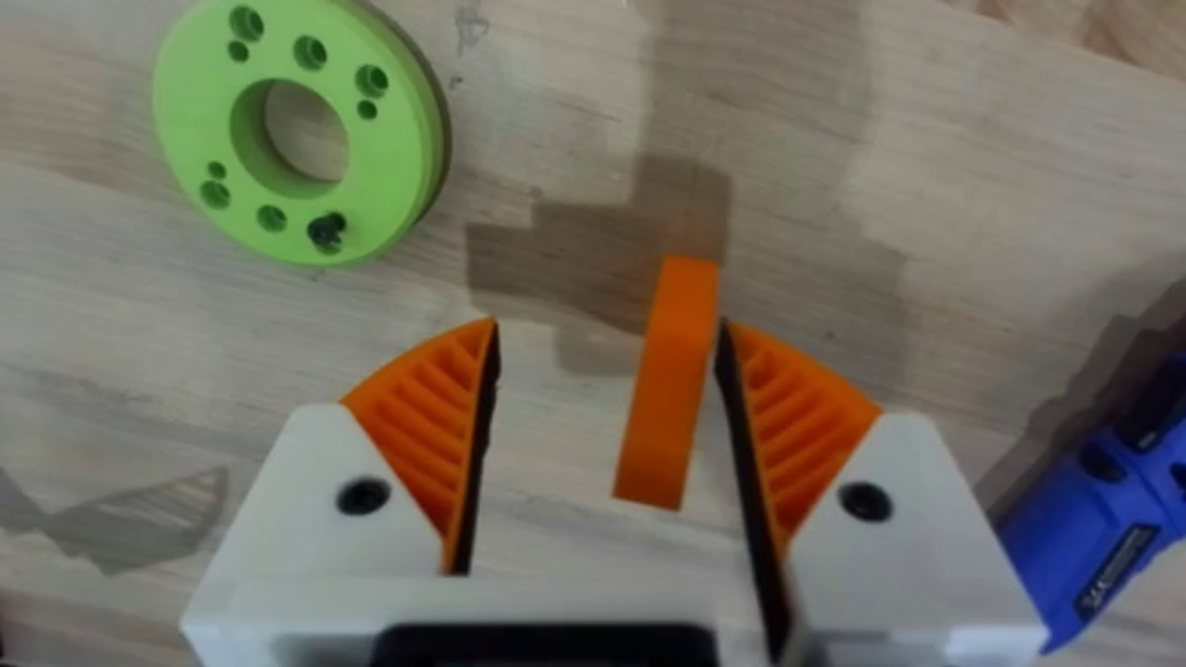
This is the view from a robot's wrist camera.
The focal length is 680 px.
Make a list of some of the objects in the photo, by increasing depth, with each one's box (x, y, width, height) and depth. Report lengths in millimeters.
1. green plastic ring: [154, 0, 293, 267]; 202 mm
2. small black screw: [308, 213, 39, 37]; 220 mm
3. blue power tool: [997, 352, 189, 300]; 251 mm

